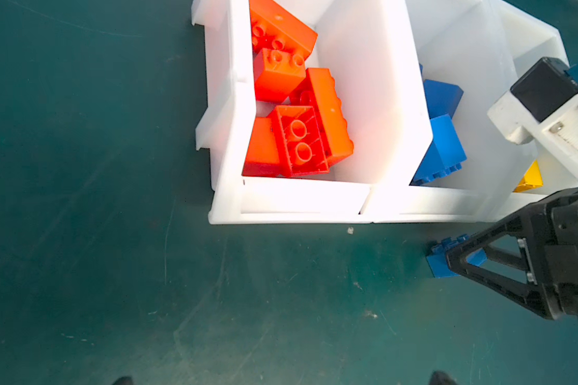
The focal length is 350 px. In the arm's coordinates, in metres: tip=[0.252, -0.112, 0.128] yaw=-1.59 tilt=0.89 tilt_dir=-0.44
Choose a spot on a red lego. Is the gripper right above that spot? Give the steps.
Red lego: at (295, 126)
Going straight down, the gripper lands at: (181, 342)
Gap right in the picture ~ 0.063 m
Gap up in the picture ~ 0.128 m
Picture right, in the arm's axes = (cos(yaw), sin(yaw)) = (cos(-1.59), sin(-1.59)) = (-0.019, -1.000)
Picture up, in the arm's axes = (-sin(yaw), cos(yaw)) = (1.000, -0.019)
Move = gap right * picture right + gap up * picture up = 0.063 * (-0.019, -1.000) + 0.128 * (1.000, -0.019) = (0.127, -0.065) m
Target = tip + move = (0.252, -0.112) + (0.127, -0.065) = (0.379, -0.177) m
Distance to move = sqrt(0.127**2 + (-0.065)**2) = 0.143 m
Lined up (within 0.02 m)? 0.143 >= 0.02, so no
